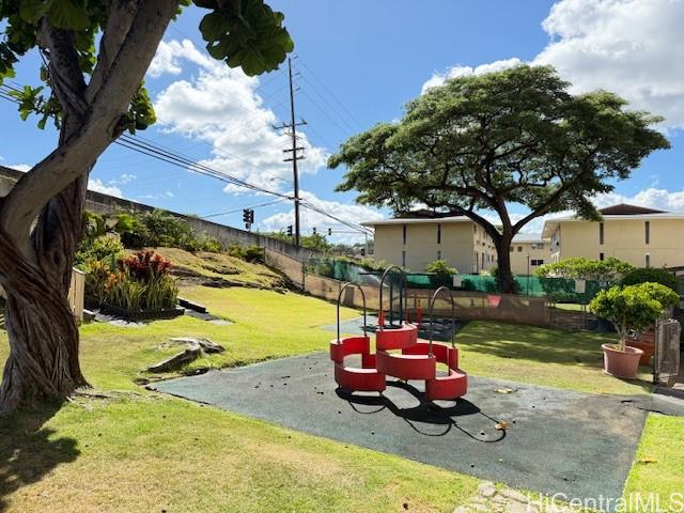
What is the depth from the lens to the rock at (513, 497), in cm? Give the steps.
Edges: (502, 491), (527, 502)
Real span across the view ≈ 20.0 cm
Span in the image = √((527 − 502)² + (502 − 491)²) = 27 px
Focal length ≈ 470 px
Distance from the camera = focal length × real span / span in the image = 470 × 20.0 / 27 = 348.1 cm
